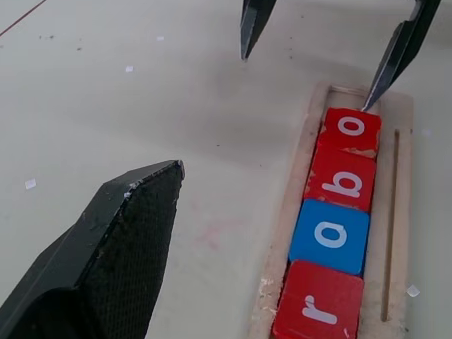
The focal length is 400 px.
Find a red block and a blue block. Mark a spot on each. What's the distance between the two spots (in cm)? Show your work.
Red block: at (318, 312), depth ≈ 15.4 cm
Blue block: at (331, 232), depth ≈ 17.5 cm
Gap across the image ≈ 2.8 cm
Depth gap = 17.5 - 15.4 = 2.1 cm
Distance = sqrt(gap across the image^2 + depth gap^2) = sqrt(2.8^2 + 2.1^2) = 3.5 cm
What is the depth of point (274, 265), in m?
0.17
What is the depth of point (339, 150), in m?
0.20
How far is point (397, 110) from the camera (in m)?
0.23
